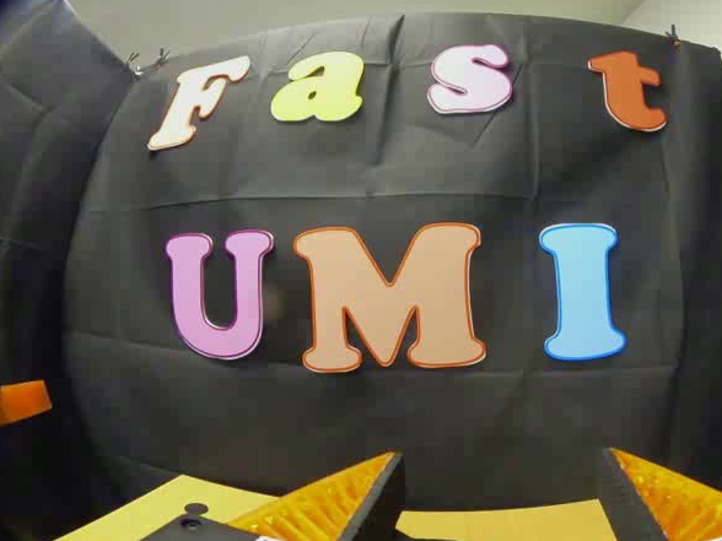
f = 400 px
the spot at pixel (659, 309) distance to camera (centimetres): 62.5
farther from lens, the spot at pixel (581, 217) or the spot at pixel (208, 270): spot at pixel (208, 270)
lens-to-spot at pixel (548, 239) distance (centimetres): 70.1
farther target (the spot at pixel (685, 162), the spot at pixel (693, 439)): spot at pixel (685, 162)
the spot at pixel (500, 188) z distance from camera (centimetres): 73.9
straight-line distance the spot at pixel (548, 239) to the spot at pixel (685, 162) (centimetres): 41.7
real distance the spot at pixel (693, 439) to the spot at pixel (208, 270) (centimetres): 113.4
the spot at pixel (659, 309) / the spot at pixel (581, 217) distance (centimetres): 26.6
